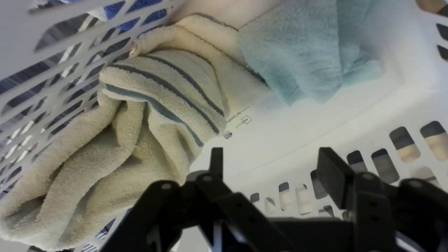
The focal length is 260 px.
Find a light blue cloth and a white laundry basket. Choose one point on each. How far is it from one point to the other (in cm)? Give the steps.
Light blue cloth: pixel (299, 42), depth ~ 24.8 cm
White laundry basket: pixel (275, 135), depth ~ 38.6 cm
Offset across the image ~ 9.5 cm
Depth offset = 38.6 - 24.8 = 13.8 cm
Straight-line distance = sqrt(offset across the image**2 + depth offset**2) = sqrt(9.5**2 + 13.8**2) = 16.8 cm
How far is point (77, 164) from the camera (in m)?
0.250
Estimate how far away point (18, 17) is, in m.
0.095
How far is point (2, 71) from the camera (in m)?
0.116
